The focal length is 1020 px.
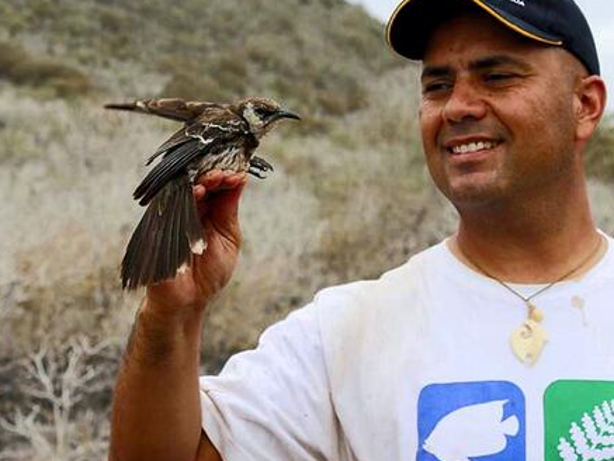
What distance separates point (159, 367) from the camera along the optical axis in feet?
5.34

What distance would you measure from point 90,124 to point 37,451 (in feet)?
29.8

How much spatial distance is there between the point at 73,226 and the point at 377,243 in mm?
2917

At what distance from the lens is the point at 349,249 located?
10031mm

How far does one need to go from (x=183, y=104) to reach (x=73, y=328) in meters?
6.16

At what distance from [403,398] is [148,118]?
12.5 meters

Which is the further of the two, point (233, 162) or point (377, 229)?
point (377, 229)

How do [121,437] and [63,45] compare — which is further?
[63,45]

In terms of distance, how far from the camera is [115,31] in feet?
84.2

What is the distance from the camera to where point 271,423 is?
1750 millimetres

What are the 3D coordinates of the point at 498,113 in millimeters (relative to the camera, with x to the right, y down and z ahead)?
(330, -203, 1759)

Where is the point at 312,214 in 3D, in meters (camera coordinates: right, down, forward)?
(0.06, -0.18, 11.10)

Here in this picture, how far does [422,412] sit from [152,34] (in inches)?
997

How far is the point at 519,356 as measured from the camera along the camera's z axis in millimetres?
1685

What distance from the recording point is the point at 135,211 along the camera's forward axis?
9.86 m

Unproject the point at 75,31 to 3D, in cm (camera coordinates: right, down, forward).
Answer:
(-576, -494, 2504)

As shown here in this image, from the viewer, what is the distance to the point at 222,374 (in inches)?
71.9

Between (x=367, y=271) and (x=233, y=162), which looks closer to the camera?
(x=233, y=162)

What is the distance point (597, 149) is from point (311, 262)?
6055 mm

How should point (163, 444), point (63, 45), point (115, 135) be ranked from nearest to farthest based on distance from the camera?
point (163, 444), point (115, 135), point (63, 45)

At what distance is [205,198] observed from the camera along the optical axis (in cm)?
176

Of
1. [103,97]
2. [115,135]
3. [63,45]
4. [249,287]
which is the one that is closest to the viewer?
[249,287]

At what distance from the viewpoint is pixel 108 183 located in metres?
11.3
